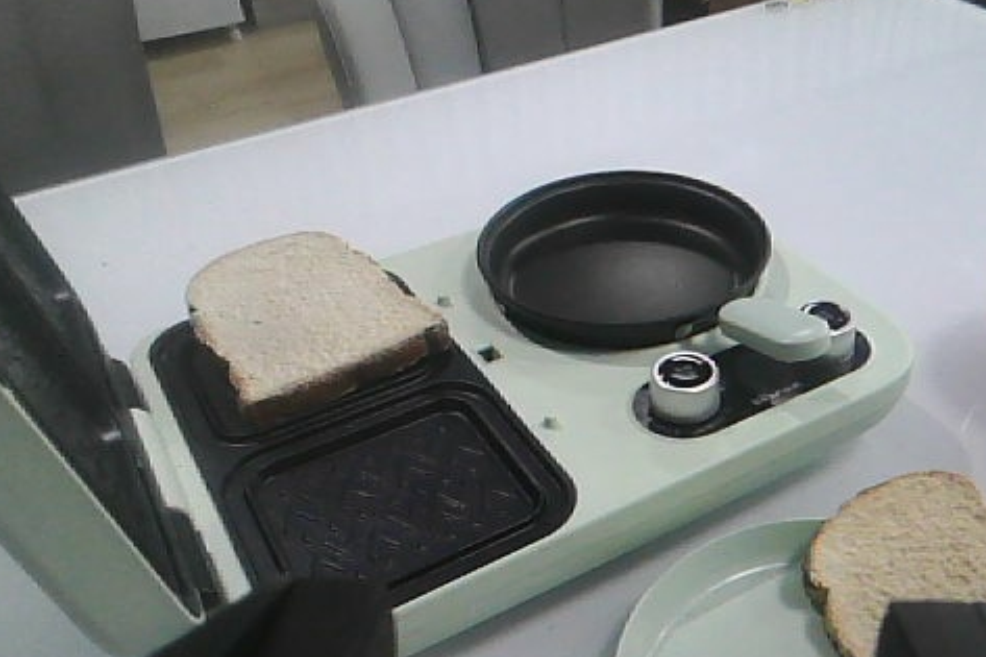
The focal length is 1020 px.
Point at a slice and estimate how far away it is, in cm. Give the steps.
Location: (305, 320)
Edge pixels: (217, 355), (390, 277)
Size in pixels = sqrt((390 - 217)^2 + (355 - 277)^2) = 190 px
Real size ≈ 9.9 cm
Distance from the camera = focal length * real size / size in pixels = 1020 * 9.9 / 190 = 53.1 cm
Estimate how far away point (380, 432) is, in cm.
49.7
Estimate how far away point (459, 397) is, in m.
0.51
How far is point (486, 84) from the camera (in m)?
0.95
